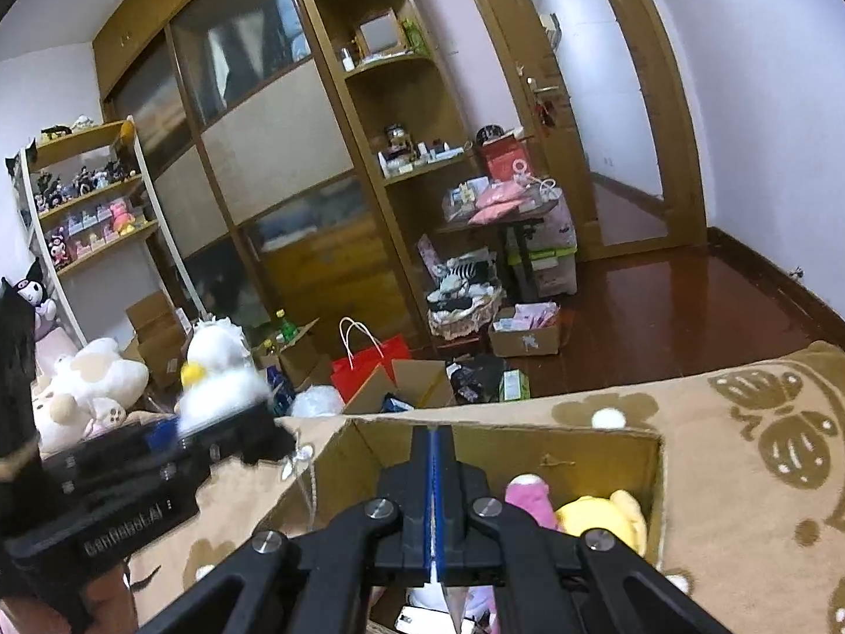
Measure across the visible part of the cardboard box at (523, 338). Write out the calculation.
Real span ≈ 23.5 cm
Edges: (490, 342), (559, 335)
Span in pixels = sqrt((559 - 490)^2 + (342 - 335)^2) = 69 px
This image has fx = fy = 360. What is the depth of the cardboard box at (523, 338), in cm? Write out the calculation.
Distance from the camera = focal length * real span / span in pixels = 360 * 23.5 / 69 = 122.6 cm
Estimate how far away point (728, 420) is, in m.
0.250
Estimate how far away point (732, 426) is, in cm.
24.2
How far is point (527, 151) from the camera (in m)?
1.479
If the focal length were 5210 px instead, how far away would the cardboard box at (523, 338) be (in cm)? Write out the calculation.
Distance from the camera = focal length * real span / span in pixels = 5210 * 23.5 / 69 = 1774.4 cm
